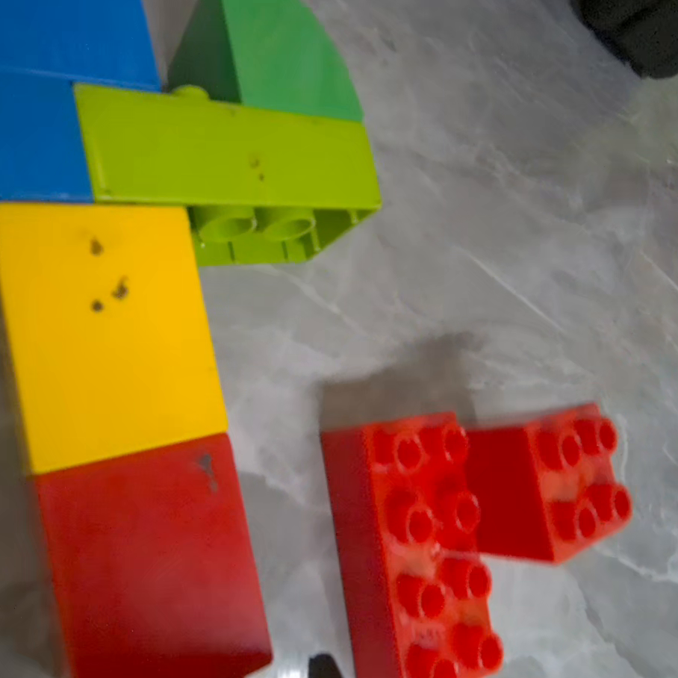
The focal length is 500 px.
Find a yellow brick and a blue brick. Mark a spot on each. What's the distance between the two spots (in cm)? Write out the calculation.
Yellow brick: pixel (95, 269), depth ≈ 8.0 cm
Blue brick: pixel (50, 17), depth ≈ 8.2 cm
Gap across the image ≈ 4.0 cm
Depth gap = 8.2 - 8.0 = 0.2 cm
Total distance = √(gap across the image² + depth gap²) = √(4.0² + 0.2²) = 4.0 cm
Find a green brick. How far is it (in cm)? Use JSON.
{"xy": [259, 54], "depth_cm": 10.2}
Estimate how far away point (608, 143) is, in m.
0.23
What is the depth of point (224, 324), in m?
0.13
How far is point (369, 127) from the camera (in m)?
0.16
